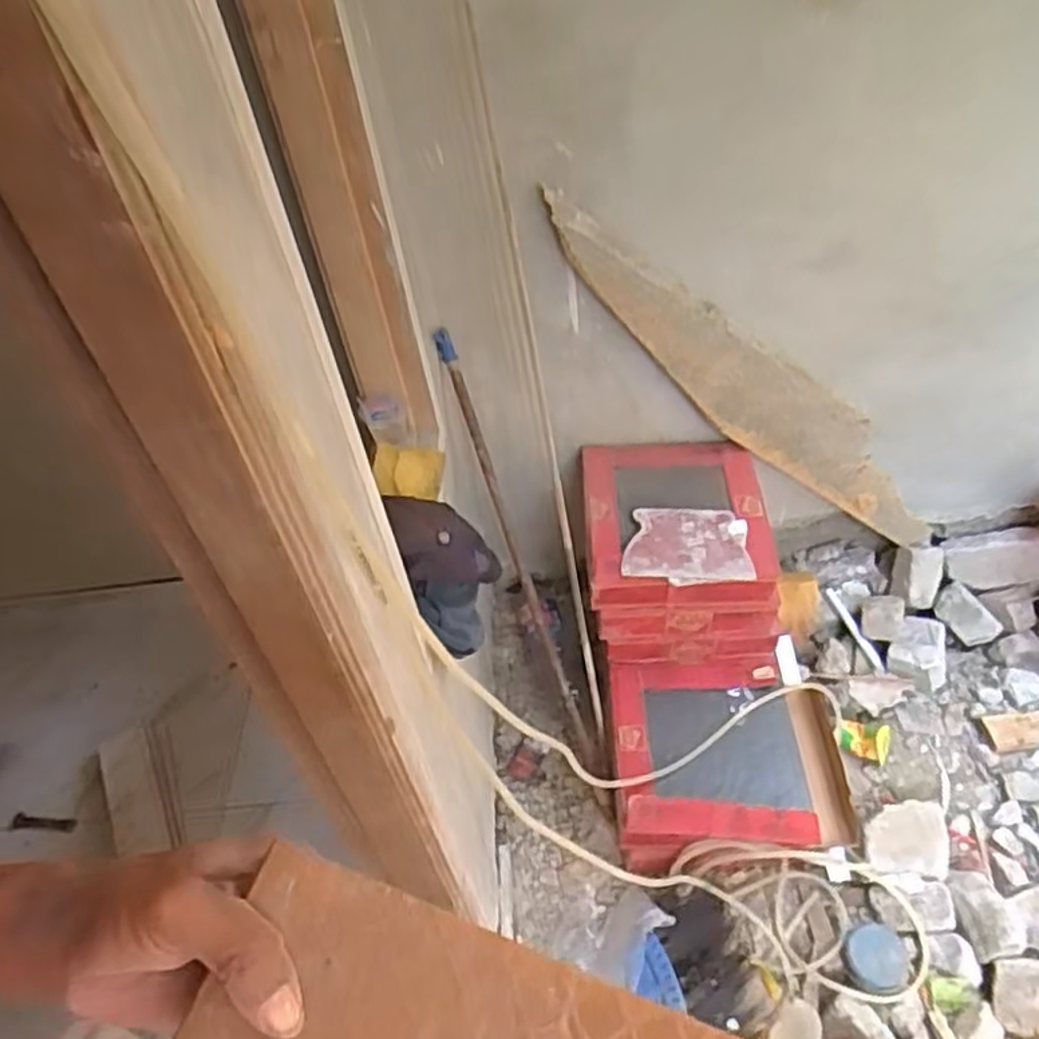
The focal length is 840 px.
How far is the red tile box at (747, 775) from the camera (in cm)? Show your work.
Opposite edges: (613, 773), (841, 754)
Real span ≈ 39.2 cm
Apparent span = √((841 − 613)² + (773 − 754)²) = 229 px
Depth = focal length × real span / apparent span = 840 × 39.2 / 229 = 143.8 cm
